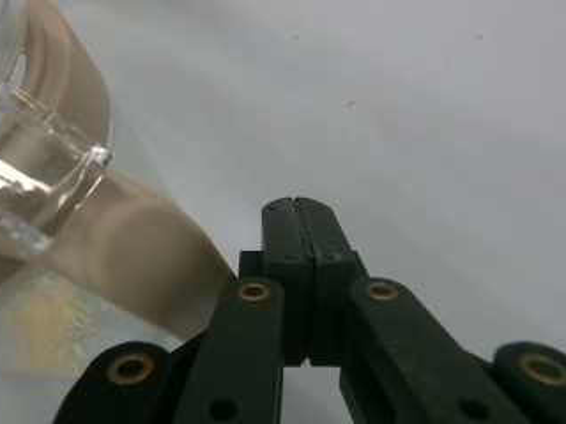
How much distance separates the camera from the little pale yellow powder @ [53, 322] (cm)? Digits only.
14.1
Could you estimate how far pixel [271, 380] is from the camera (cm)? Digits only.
5.1
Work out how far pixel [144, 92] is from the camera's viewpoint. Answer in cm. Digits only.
19.5
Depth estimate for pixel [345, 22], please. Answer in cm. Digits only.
20.6
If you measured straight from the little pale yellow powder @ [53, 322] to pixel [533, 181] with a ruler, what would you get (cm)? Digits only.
19.1
